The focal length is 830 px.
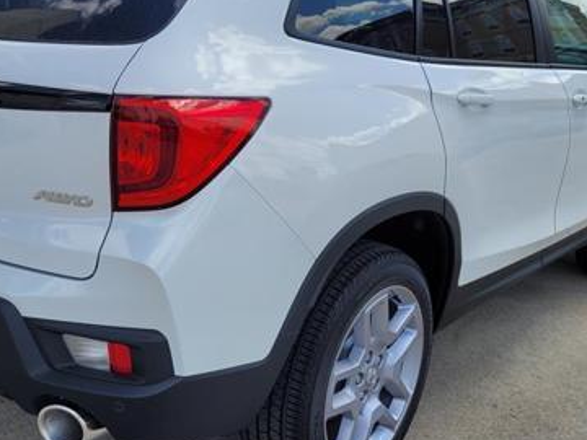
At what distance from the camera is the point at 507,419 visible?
322 centimetres

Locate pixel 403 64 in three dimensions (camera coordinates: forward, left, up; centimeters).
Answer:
(253, -33, 47)

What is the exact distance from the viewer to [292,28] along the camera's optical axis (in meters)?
2.16

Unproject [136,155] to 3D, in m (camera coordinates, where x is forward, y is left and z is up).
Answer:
(1.86, 0.36, 0.15)

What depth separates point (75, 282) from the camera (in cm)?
191

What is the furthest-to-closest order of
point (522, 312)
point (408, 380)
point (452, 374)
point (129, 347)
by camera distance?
1. point (522, 312)
2. point (452, 374)
3. point (408, 380)
4. point (129, 347)

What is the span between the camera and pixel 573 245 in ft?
12.8

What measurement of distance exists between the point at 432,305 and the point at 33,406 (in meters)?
1.50

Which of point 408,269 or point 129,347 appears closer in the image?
point 129,347

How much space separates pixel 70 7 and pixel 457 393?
86.3 inches

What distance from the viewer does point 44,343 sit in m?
1.96

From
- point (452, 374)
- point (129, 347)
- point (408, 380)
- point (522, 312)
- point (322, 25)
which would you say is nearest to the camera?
point (129, 347)

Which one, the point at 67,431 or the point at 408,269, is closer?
the point at 67,431

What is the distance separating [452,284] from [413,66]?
81 centimetres

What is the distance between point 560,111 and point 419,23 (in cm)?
101

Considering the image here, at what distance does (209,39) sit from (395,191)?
2.55 ft

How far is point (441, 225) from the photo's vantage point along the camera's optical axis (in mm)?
2789

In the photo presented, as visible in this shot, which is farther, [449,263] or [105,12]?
[449,263]

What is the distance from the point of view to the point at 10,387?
2017 millimetres

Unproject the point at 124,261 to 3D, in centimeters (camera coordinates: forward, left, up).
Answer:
(186, 38, -9)

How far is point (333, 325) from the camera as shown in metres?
2.31

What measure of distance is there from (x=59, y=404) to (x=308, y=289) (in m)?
0.69

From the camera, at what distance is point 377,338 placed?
261 cm
